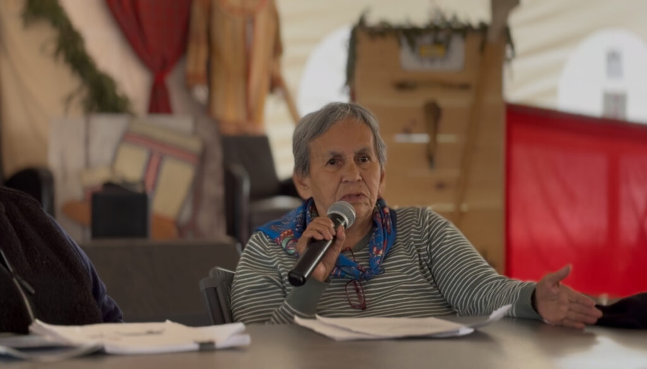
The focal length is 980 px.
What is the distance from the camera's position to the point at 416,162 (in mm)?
4680

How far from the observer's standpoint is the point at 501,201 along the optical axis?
4.73m

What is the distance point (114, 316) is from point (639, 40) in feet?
21.4

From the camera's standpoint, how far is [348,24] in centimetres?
717

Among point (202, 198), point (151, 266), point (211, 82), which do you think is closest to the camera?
point (151, 266)

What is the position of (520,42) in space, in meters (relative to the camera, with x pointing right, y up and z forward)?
(1.50, 1.07, 7.42)

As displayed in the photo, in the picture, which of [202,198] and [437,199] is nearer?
[437,199]

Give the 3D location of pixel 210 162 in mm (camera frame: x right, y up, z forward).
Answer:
(-661, 129, 5695)

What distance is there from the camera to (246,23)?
673 centimetres

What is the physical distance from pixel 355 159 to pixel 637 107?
6.03 meters

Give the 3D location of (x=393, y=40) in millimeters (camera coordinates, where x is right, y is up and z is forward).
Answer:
(335, 681, 4641)

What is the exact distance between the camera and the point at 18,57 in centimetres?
645

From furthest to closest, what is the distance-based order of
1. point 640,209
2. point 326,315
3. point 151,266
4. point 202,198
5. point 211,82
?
point 211,82
point 202,198
point 640,209
point 151,266
point 326,315

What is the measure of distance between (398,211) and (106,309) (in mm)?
723

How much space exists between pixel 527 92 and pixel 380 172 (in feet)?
18.0

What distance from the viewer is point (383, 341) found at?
1401mm

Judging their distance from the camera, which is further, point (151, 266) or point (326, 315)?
point (151, 266)

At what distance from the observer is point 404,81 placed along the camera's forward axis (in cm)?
466

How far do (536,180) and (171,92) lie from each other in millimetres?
3059

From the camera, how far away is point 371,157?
2.15 metres

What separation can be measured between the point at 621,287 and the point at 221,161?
2.42 metres

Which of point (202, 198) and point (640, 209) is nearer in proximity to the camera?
point (640, 209)

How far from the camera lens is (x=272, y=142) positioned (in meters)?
7.24
